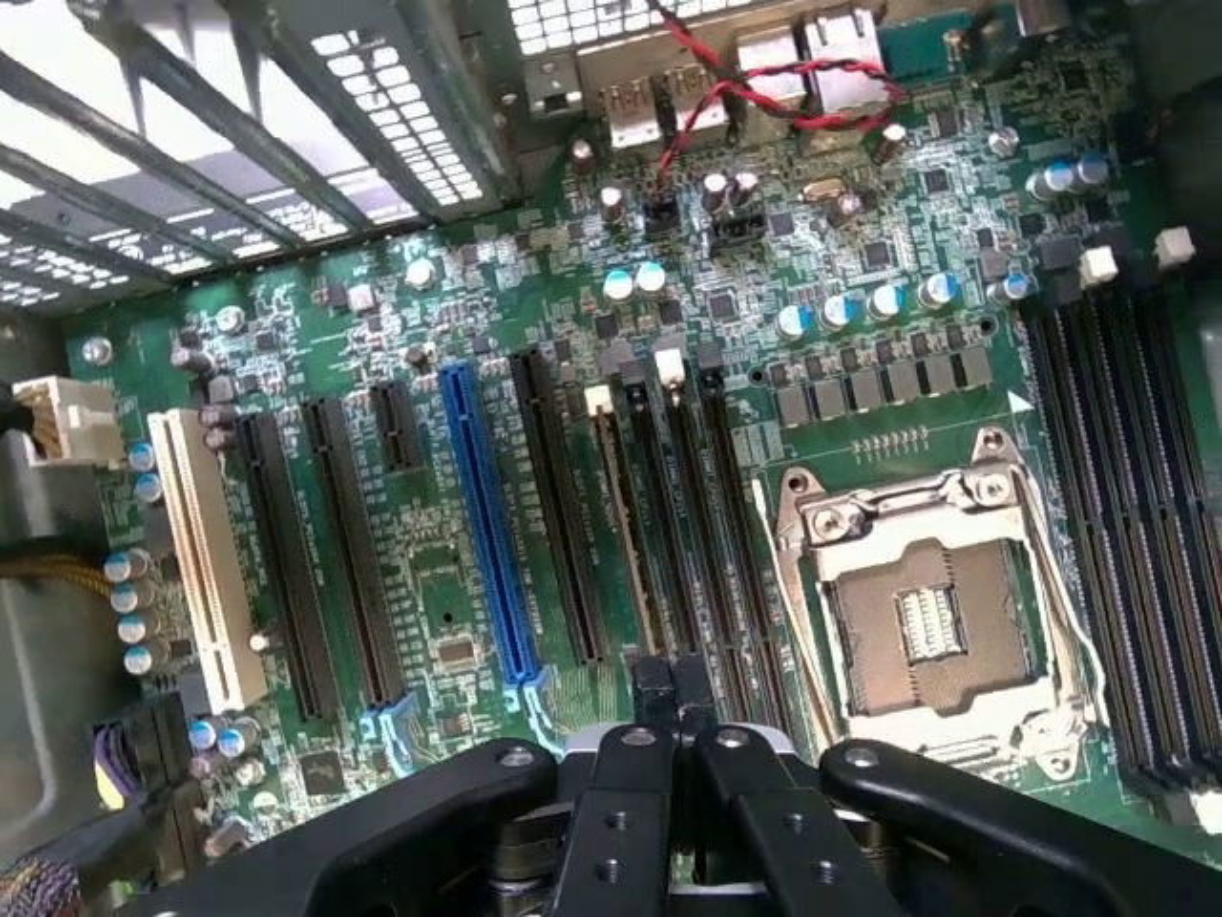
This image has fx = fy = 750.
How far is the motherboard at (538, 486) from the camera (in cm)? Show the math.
Real span ≈ 27.7 cm
Opposite edges: (107, 524), (1057, 442)
Apparent span = √((1057 - 107)² + (524 - 442)²) = 954 px
Distance from the camera = focal length · real span / apparent span = 750 · 27.7 / 954 = 21.8 cm
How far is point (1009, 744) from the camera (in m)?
0.208
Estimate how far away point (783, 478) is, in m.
0.212
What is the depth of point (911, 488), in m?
0.208
